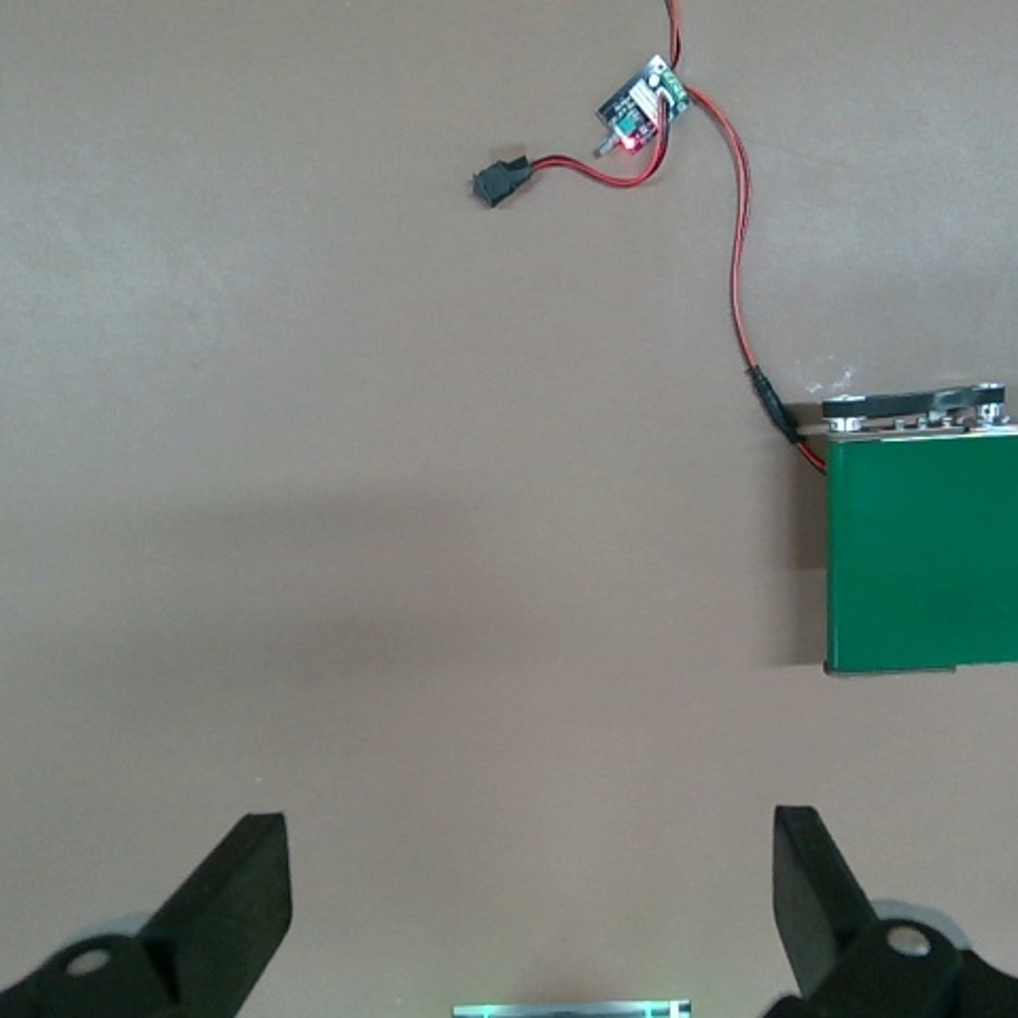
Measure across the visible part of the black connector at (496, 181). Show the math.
True size ≈ 3.9 cm
Endpoints: (477, 196), (527, 159)
Size in pixels = √((527 − 477)² + (196 − 159)²) = 62 px
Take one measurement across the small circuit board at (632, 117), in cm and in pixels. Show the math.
True size ≈ 6.7 cm
Endpoints: (596, 150), (678, 76)
Size in pixels = √((678 − 596)² + (150 − 76)²) = 110 px
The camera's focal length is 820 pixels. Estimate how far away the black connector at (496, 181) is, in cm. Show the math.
Distance = focal length × true size / size in pixels = 820 × 3.9 / 62 = 51.6 cm
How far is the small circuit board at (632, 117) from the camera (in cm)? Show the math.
Distance = focal length × true size / size in pixels = 820 × 6.7 / 110 = 49.9 cm
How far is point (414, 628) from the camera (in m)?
0.598
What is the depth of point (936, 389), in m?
0.557
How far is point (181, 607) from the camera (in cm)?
59.6
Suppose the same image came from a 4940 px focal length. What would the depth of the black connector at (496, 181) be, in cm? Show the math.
Distance = focal length × true size / size in pixels = 4940 × 3.9 / 62 = 310.7 cm
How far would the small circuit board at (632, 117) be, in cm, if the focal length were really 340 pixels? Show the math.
Distance = focal length × true size / size in pixels = 340 × 6.7 / 110 = 20.7 cm
